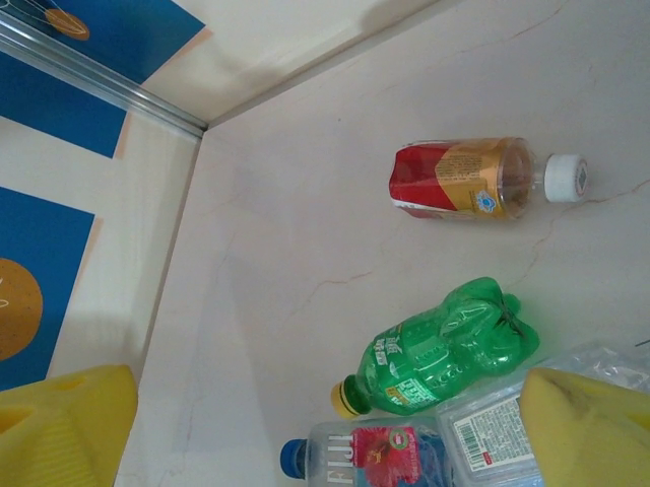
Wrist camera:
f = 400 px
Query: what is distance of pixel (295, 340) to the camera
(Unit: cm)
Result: 43.3
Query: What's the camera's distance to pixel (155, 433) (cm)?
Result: 59.2
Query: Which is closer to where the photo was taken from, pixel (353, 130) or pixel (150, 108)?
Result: pixel (353, 130)
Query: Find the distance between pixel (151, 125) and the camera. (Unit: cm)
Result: 77.7
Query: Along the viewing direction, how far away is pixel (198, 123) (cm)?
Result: 81.9
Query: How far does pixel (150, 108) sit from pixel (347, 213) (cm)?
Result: 53.3
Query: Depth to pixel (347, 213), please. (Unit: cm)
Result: 42.9
